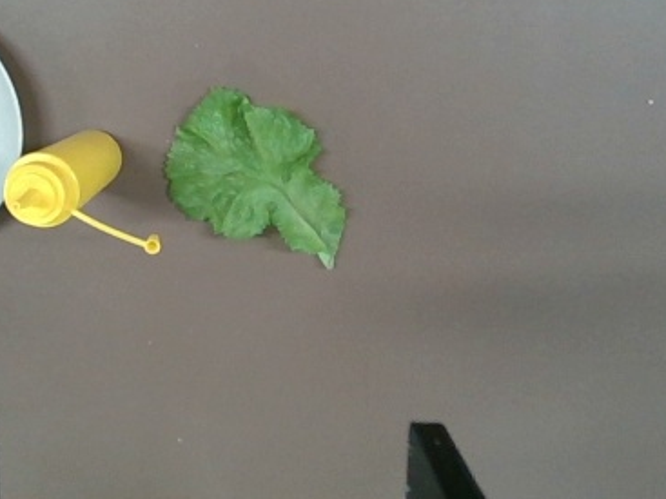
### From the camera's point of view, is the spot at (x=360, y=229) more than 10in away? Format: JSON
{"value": true}

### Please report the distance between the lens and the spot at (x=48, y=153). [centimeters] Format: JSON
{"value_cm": 42.1}

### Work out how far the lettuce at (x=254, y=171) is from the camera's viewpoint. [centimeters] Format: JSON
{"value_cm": 55.5}

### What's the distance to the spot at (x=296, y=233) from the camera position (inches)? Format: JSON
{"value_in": 22.3}

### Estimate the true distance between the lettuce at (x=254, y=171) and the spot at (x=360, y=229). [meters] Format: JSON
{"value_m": 0.102}

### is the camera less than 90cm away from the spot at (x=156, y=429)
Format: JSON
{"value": true}

